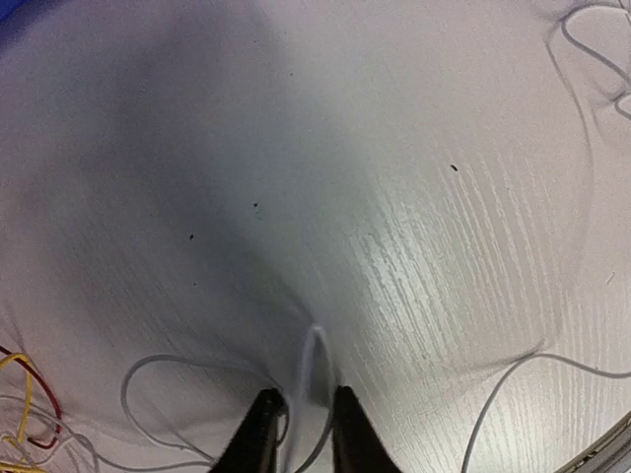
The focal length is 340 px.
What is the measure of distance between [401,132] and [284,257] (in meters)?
0.043

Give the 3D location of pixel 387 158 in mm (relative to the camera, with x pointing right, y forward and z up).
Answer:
(20, 81, 18)

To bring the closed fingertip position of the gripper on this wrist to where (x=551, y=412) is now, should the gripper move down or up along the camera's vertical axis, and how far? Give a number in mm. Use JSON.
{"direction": "down", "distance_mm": 25}

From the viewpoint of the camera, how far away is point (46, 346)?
0.294ft

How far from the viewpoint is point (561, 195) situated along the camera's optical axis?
0.274 ft

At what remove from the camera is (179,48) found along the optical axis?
74mm

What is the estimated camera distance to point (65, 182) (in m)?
0.079

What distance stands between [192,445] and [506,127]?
0.144 meters

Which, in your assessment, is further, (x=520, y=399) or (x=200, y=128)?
(x=520, y=399)

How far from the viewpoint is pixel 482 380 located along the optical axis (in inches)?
3.76

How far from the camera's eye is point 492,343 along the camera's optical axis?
9.2 centimetres

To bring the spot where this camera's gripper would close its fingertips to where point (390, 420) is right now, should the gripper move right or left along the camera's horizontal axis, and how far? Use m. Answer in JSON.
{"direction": "right", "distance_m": 0.028}

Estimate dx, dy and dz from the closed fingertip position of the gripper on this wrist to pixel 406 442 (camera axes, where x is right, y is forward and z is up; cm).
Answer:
(3.6, 0.7, -2.3)

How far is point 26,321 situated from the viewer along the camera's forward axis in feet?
0.288

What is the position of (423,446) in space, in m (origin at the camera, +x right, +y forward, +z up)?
(0.043, 0.100, -0.079)

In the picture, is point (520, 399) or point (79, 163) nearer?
point (79, 163)

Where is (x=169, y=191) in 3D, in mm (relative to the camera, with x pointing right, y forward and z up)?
(-35, 81, 10)

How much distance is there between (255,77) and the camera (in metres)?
0.076

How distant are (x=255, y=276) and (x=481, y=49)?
8.8 cm

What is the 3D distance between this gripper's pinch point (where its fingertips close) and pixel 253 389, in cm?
1.6

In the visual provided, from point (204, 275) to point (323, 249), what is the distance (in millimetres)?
32

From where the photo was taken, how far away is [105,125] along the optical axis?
7.7 centimetres

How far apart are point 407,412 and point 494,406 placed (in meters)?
0.036

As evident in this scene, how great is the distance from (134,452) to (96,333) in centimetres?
5.5
